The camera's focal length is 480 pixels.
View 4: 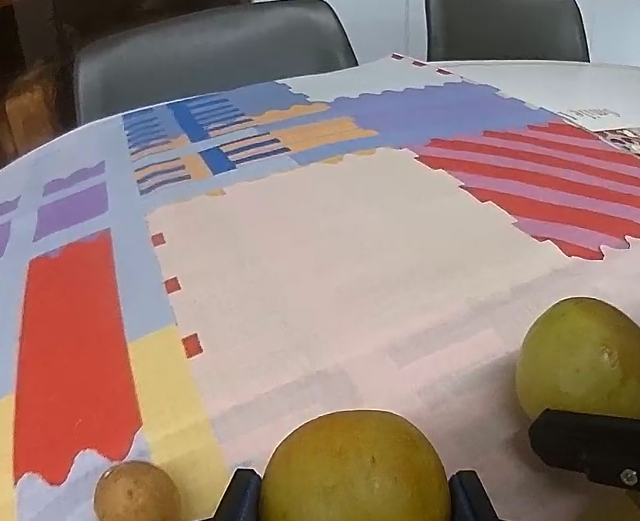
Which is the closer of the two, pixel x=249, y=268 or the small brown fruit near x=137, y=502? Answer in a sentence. In the depth comparison of pixel x=249, y=268 and the small brown fruit near x=137, y=502, the closer one is the small brown fruit near x=137, y=502.
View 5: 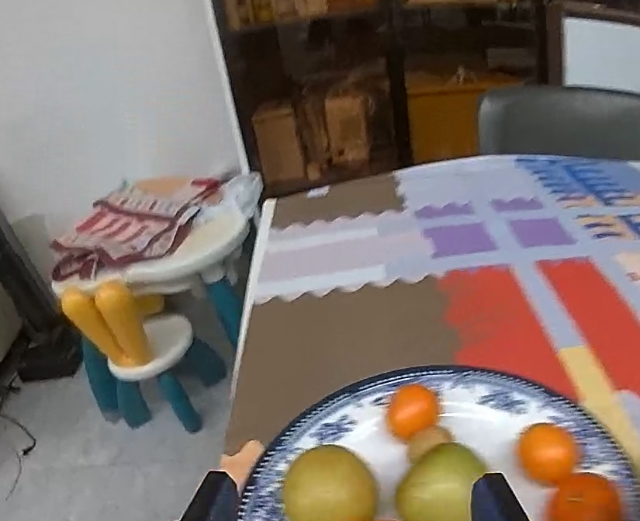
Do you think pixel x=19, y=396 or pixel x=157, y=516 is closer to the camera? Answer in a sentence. Comparing how far pixel x=19, y=396 and pixel x=157, y=516 are from the camera, the nearer is pixel x=157, y=516.
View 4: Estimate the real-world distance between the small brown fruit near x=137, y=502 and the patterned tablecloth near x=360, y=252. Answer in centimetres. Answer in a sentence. The straight-line distance between the small brown fruit near x=137, y=502 and the patterned tablecloth near x=360, y=252 is 16.3cm.
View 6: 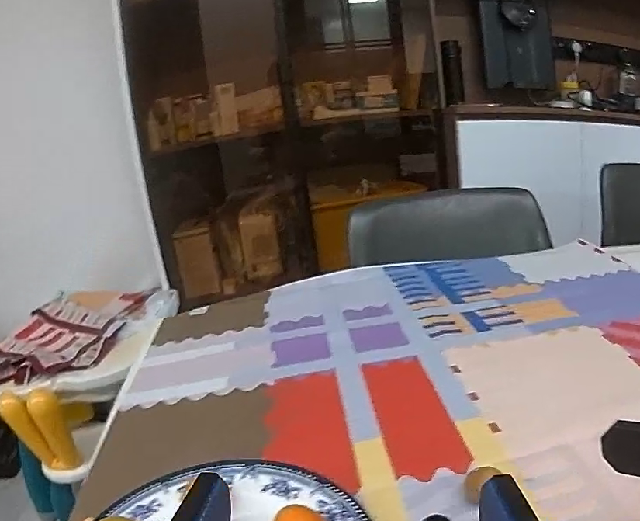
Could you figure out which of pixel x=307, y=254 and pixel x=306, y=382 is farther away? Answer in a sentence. Ranking pixel x=307, y=254 and pixel x=306, y=382 by depth, the farther comes out as pixel x=307, y=254.
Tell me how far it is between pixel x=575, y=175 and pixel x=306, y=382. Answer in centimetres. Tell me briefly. Measured in 3D, the distance from pixel x=575, y=175 to pixel x=306, y=382 is 114.0cm.
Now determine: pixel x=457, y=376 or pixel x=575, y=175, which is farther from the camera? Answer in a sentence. Of pixel x=457, y=376 and pixel x=575, y=175, the more distant from the viewpoint is pixel x=575, y=175.
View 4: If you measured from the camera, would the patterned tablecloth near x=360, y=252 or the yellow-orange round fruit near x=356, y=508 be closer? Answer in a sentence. Of the patterned tablecloth near x=360, y=252 and the yellow-orange round fruit near x=356, y=508, the camera is closer to the yellow-orange round fruit.
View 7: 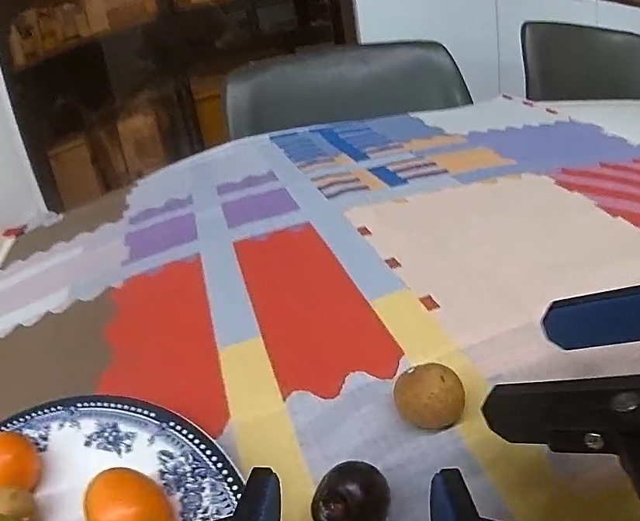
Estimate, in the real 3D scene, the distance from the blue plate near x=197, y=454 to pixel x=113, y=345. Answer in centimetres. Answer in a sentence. The blue plate near x=197, y=454 and pixel x=113, y=345 sit about 12.9cm from each other.
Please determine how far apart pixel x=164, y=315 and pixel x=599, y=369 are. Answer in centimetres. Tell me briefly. A string stretched from pixel x=164, y=315 to pixel x=599, y=369 would measure 24.7cm.
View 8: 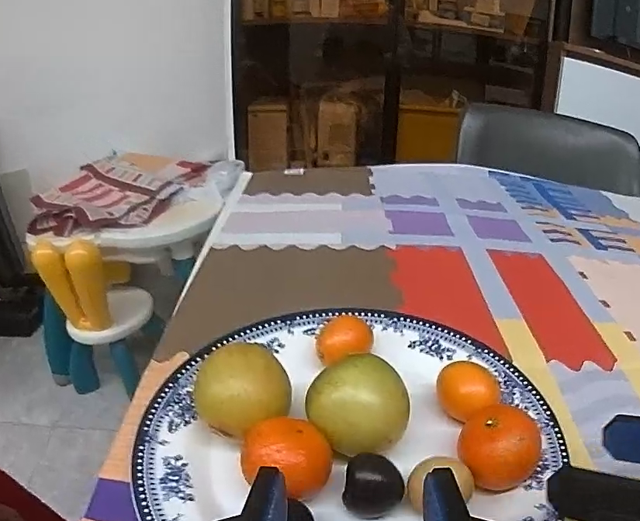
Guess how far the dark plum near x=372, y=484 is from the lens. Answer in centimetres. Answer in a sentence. The dark plum near x=372, y=484 lies at roughly 18.1cm from the camera.
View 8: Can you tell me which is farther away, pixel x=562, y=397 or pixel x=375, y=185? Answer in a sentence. Looking at pixel x=562, y=397 and pixel x=375, y=185, the one further back is pixel x=375, y=185.
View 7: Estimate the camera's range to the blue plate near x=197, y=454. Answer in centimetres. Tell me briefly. The depth of the blue plate near x=197, y=454 is 17.1cm.
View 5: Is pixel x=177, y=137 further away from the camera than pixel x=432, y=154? yes
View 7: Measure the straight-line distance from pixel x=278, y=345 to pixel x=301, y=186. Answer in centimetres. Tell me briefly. The 3D distance between pixel x=278, y=345 and pixel x=301, y=186 comes to 22.8cm.
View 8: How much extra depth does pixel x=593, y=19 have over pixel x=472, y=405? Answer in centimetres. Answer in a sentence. The camera's distance to pixel x=593, y=19 is greater than its distance to pixel x=472, y=405 by 104.0cm.
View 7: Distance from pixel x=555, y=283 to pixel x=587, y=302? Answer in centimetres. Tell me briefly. distance from pixel x=587, y=302 to pixel x=555, y=283 is roughly 12.4cm
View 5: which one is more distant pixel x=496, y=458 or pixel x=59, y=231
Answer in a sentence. Of pixel x=496, y=458 and pixel x=59, y=231, the camera is farther from pixel x=59, y=231.
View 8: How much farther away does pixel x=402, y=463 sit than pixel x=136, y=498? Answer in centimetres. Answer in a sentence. The camera's distance to pixel x=402, y=463 is greater than its distance to pixel x=136, y=498 by 3.2cm.
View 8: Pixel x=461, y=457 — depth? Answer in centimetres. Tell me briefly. The image puts pixel x=461, y=457 at a depth of 19.4cm.
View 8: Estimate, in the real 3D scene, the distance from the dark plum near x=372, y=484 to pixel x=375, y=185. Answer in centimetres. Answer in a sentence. Going straight from the dark plum near x=372, y=484 to pixel x=375, y=185 covers 47.7cm.
